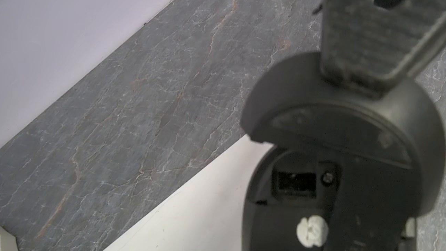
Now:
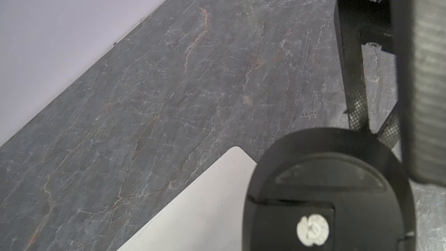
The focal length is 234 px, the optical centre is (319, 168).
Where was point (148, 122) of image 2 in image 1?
[172, 100]
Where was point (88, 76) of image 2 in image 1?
[118, 53]
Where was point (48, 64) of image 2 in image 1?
[82, 40]
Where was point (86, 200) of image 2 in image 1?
[110, 173]
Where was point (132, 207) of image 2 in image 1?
[153, 183]
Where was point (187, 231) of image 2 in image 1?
[204, 210]
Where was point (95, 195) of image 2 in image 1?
[118, 168]
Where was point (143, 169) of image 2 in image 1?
[165, 145]
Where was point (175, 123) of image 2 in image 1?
[198, 102]
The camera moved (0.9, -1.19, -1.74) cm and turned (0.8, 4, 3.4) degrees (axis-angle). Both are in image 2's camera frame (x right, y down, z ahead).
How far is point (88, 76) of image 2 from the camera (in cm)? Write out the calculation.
In image 1: (118, 53)
Lens distortion: small, but non-square pixels can throw off triangulation
Estimated depth: about 41.8 cm
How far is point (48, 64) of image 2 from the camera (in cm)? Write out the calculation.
In image 1: (82, 40)
Lens distortion: small, but non-square pixels can throw off triangulation
Estimated depth: about 40.4 cm
